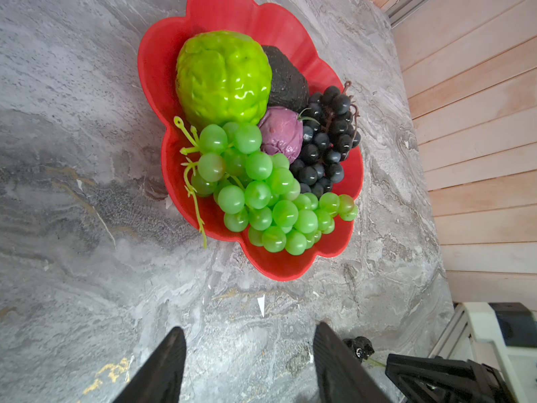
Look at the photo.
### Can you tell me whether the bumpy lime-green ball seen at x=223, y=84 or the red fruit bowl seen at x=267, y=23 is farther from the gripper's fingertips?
The red fruit bowl

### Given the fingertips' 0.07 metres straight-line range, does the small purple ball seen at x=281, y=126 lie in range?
No

